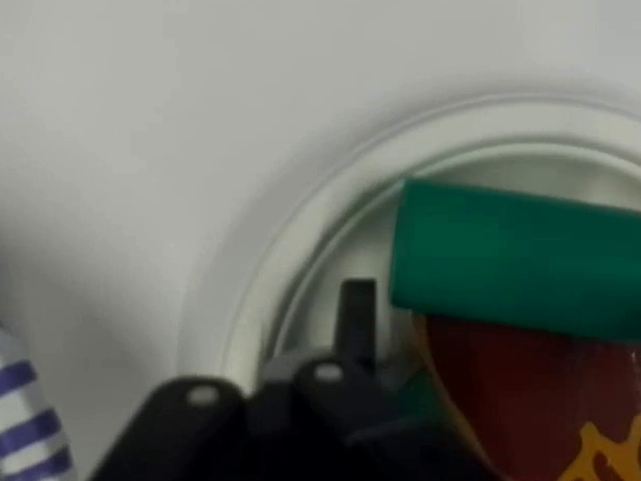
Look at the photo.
**Question:** The green blocks located at (537, 257) and the spot at pixel (621, 24): which of them is farther from the lens?
**Answer:** the spot at pixel (621, 24)

**Question:** I want to know how far the green blocks located at (537, 257) is from the white plate located at (528, 121).
**Answer:** 3.6 cm

**Question:** Distance of the white plate located at (528, 121) from the lens?
**Answer:** 17.8 cm

**Question:** What's the depth of the spot at pixel (229, 102) in this frame?
**Answer:** 19.0 cm

**Question:** How far does the spot at pixel (621, 24) sit from the spot at pixel (282, 35)?
**Answer:** 8.7 cm

